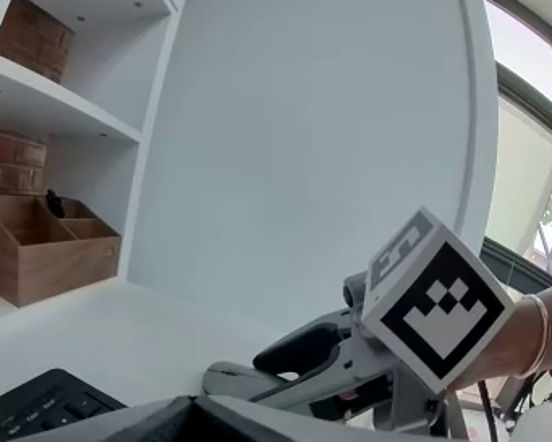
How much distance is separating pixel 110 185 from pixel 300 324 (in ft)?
1.28

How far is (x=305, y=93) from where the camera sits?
15.82 inches

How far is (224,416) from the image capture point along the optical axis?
6.9cm

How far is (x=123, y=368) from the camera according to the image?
0.16 meters

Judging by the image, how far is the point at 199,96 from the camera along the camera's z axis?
1.282 ft

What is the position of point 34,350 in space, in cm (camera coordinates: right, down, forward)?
(-20.6, 10.8, 12.4)

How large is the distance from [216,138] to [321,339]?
12.86 inches

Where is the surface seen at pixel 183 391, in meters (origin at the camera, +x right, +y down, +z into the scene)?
(-0.072, 0.147, 0.168)

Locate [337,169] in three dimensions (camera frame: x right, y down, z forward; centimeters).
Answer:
(9.5, -8.0, 40.1)

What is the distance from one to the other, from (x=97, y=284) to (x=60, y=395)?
9.66 inches

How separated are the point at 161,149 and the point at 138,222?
0.433 feet

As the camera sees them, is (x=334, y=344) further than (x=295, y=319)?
No

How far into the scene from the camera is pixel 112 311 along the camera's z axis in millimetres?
247

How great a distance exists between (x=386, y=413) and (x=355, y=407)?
0.03 meters

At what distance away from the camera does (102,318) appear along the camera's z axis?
22.3 centimetres

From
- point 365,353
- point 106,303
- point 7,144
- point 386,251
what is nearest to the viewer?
point 365,353

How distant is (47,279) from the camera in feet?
0.63

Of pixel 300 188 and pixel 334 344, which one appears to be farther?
pixel 300 188

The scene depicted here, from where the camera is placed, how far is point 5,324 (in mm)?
125

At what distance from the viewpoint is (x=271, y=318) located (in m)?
0.39

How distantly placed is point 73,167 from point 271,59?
0.39 m

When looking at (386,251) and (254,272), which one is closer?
(386,251)

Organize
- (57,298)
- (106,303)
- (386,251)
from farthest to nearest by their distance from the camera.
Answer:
1. (106,303)
2. (57,298)
3. (386,251)
